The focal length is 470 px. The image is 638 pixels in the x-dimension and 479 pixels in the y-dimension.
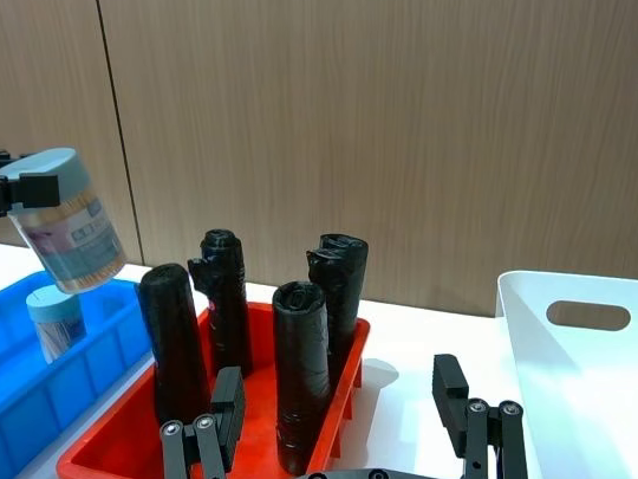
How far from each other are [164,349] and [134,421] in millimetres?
67

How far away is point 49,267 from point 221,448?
8.39 inches

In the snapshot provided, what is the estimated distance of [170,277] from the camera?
14.14 inches

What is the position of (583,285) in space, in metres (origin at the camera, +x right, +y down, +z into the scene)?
(0.264, 0.046, 0.458)

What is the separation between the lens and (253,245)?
676 millimetres

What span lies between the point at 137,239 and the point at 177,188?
0.416 feet

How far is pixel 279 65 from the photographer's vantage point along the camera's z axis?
0.565m

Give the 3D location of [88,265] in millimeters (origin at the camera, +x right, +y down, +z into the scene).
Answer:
(-144, 16, 291)

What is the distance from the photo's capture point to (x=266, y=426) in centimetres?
43.7

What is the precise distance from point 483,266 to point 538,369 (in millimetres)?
138

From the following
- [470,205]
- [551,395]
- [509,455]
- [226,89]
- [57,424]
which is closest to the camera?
[509,455]

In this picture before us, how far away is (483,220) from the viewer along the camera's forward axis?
21.81 inches

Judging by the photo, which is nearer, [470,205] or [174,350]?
[174,350]

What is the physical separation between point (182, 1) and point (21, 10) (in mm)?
258

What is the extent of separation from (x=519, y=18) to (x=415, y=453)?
43.3cm

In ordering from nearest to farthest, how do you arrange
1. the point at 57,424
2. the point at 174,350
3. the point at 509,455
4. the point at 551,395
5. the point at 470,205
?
the point at 509,455 < the point at 174,350 < the point at 57,424 < the point at 551,395 < the point at 470,205

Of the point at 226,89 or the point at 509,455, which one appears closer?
the point at 509,455

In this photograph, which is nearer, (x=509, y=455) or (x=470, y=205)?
(x=509, y=455)

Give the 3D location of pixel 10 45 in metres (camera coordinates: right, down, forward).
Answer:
(-0.452, -0.284, 0.677)

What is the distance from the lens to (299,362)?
0.337 meters

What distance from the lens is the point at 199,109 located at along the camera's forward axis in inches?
24.46

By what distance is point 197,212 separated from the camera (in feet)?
2.236

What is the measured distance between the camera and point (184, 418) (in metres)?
0.395
